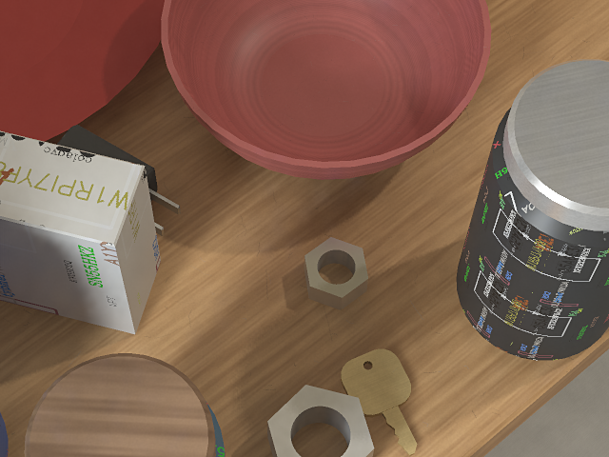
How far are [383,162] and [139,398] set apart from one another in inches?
6.69

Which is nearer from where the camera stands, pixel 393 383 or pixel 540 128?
pixel 540 128

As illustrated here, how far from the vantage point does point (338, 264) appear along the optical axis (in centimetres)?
60.0

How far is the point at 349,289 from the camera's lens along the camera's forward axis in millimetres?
579

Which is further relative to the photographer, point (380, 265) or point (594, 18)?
point (594, 18)

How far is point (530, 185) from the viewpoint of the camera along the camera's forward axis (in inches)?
18.49

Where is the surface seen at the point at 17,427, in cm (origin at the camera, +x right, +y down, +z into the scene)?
(-12.0, 8.3, 56.2)

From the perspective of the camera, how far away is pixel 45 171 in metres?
0.519

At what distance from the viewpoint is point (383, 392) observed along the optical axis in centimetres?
56.9

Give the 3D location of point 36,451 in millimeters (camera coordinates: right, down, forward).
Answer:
(-88, 73, 440)

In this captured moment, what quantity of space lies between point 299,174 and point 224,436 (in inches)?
4.53

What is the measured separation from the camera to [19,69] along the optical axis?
25.15 inches

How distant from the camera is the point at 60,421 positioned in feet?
1.461

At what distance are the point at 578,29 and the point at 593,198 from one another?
219mm

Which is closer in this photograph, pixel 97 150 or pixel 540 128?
pixel 540 128

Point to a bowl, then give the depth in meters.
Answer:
(326, 77), 0.640 meters

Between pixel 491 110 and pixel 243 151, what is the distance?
0.443ft

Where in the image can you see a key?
(381, 390)

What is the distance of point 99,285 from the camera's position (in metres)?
0.543
